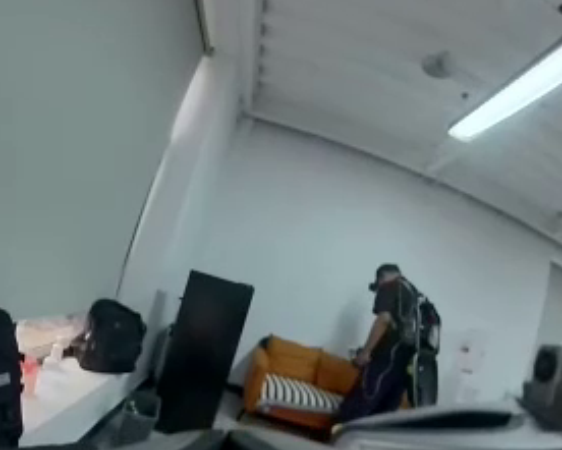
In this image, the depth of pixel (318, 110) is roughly 3.12 meters.
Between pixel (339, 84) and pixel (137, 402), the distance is 2.84 meters.
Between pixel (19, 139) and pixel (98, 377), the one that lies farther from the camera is pixel (98, 377).
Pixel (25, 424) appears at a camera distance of 0.62 meters.
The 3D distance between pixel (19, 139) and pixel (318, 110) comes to 2.83 meters.
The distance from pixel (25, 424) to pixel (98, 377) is 0.60 meters.
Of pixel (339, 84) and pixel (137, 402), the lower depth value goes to pixel (137, 402).
